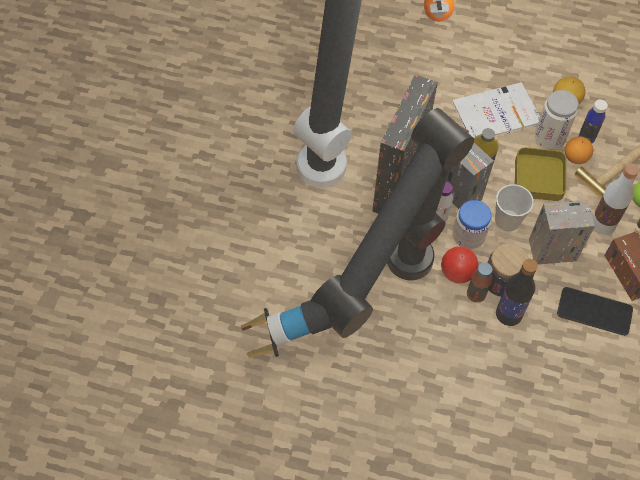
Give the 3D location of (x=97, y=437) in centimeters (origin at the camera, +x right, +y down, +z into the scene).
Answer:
(-45.9, 40.8, 202.2)

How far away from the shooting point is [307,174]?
230.3 centimetres

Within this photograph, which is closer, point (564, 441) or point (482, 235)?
point (564, 441)

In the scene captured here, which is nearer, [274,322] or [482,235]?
[274,322]

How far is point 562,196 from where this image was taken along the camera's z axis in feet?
7.574

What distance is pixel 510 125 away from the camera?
241.1 centimetres

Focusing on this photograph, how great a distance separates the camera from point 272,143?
7.833ft

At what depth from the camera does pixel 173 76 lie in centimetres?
248.3

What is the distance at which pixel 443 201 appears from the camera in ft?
7.183

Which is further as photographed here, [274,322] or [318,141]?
[318,141]

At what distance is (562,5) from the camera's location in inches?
103.16

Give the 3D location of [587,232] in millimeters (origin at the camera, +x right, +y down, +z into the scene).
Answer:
(579, -16, 2121)

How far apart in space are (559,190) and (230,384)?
905 millimetres

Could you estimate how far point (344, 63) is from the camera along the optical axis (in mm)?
2003

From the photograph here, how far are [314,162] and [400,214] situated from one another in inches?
20.14

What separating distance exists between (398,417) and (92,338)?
68.2 cm

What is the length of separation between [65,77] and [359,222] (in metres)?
0.846
